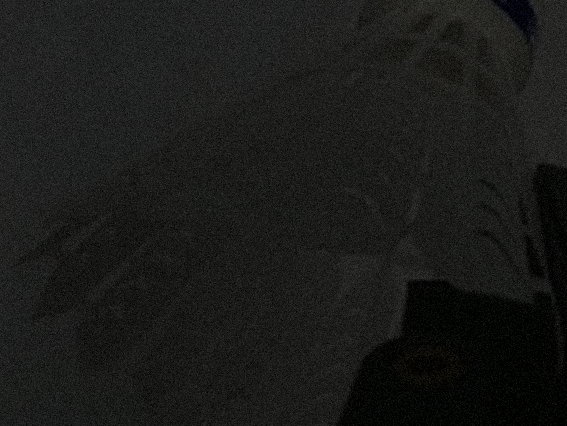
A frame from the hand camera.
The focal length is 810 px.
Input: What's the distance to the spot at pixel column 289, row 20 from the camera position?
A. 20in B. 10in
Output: B
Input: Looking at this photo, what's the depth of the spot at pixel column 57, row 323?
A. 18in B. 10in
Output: B
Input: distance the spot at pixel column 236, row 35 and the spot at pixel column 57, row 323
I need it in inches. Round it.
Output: 4in.
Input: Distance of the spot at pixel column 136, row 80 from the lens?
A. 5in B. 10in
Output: B
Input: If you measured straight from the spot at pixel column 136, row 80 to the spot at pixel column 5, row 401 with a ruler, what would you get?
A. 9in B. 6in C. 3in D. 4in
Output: D
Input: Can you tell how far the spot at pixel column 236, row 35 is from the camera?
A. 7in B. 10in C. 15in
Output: B
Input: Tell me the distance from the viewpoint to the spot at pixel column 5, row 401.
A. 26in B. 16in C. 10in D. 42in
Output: C
